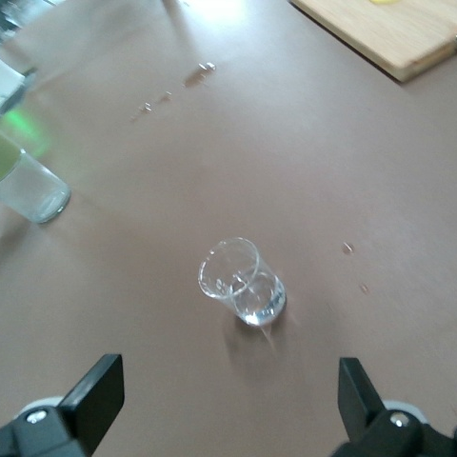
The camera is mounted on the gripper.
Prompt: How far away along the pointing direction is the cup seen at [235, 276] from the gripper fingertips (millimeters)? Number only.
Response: 148

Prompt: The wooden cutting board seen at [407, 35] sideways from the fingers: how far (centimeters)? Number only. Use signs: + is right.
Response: +17.4

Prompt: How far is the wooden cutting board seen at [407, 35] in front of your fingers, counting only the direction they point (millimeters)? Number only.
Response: 260

